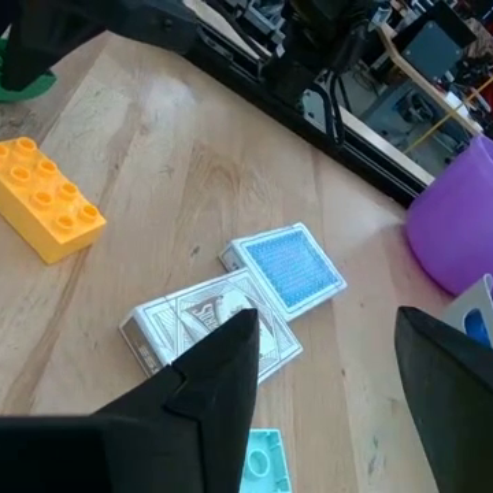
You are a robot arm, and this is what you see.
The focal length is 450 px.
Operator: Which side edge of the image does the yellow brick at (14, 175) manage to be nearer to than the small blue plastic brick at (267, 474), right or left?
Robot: Left.
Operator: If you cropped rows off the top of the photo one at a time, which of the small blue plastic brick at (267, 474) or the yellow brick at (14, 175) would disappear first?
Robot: The yellow brick.
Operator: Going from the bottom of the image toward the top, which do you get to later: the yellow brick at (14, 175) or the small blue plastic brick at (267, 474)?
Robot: The yellow brick.
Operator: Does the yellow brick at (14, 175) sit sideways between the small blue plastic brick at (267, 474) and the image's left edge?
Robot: Yes.
